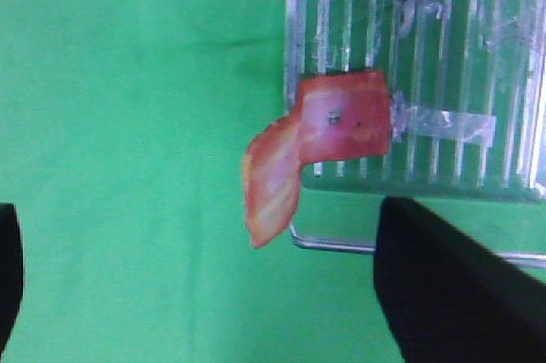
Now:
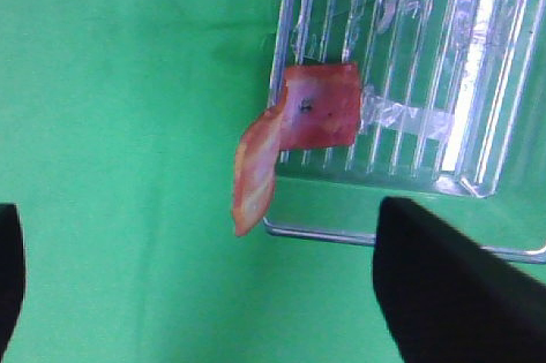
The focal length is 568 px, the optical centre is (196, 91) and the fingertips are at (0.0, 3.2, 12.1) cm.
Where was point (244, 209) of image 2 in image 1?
[259, 220]
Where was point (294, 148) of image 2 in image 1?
[327, 159]
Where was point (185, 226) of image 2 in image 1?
[226, 243]
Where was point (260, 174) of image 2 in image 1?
[274, 185]
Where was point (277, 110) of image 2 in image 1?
[289, 120]
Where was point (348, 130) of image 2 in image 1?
[380, 139]
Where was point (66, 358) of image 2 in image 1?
out of view
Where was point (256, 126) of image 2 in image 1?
[262, 137]
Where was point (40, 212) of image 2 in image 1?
[88, 234]
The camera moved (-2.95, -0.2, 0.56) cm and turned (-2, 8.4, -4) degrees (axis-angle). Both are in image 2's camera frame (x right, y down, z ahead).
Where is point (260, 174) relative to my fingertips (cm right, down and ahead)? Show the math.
Same point in image 1: (274, 185)
Lens distortion: small
Corrected for the turn = (274, 185) rotated by (2, -8.4, 4) degrees = (184, 166)
Shift in x = 184 - 260 = -76 px
Pixels from centre = 184 - 196 = -12 px
Depth = (focal length × move right - pixels from centre × move ahead) / shift = (568 × (-2.95) - (-12) × 0.56) / (-76) = (-1675.6 - (-6.72)) / (-76) = -1668.88 / (-76) = 22.0 cm
Right of the camera = (x - centre x) × depth / focal length = (260 - 196) × 22.0 / 568 = 2.5 cm
Down from the camera = (y - centre y) × depth / focal length = (174 - 91) × 22.0 / 568 = 3.2 cm
Offset = (right, down, depth) - fingertips = (2.5, 3.2, 22.0) - (0.0, 3.2, 12.1) = (2.5, 0.0, 9.9) cm
Between the fingers? no
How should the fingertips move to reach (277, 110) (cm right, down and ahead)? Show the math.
Same point in image 1: (289, 120)
Lens distortion: small
Corrected for the turn = (289, 120) rotated by (2, -8.4, 4) degrees = (203, 103)
Shift in x = 203 - 277 = -74 px
Pixels from centre = 203 - 196 = 7 px
Depth = (focal length × move right - pixels from centre × move ahead) / shift = (568 × (-2.95) - 7 × 0.56) / (-74) = (-1675.6 - 3.92) / (-74) = -1679.52 / (-74) = 22.7 cm
Right of the camera = (x - centre x) × depth / focal length = (277 - 196) × 22.7 / 568 = 3.2 cm
Down from the camera = (y - centre y) × depth / focal length = (110 - 91) × 22.7 / 568 = 0.8 cm
Offset = (right, down, depth) - fingertips = (3.2, 0.8, 22.7) - (0.0, 3.2, 12.1) = (3.2, -2.4, 10.6) cm
Between the fingers? no
